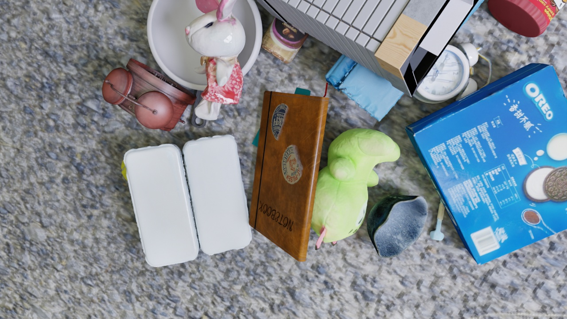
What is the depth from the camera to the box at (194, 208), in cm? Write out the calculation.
Edges: (168, 144), (188, 261)
Physical size across the line of sight ~ 20.2 cm
Size in pixels = sqrt((188 - 168)**2 + (261 - 144)**2) = 119 px
Focal length ~ 410 px
Depth = focal length * physical size / size in pixels = 410 * 20.2 / 119 = 69.6 cm
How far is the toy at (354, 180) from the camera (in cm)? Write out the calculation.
Edges: (380, 131), (315, 248)
Physical size across the line of sight ~ 20.3 cm
Size in pixels = sqrt((380 - 315)**2 + (248 - 131)**2) = 134 px
Depth = focal length * physical size / size in pixels = 410 * 20.3 / 134 = 62.1 cm
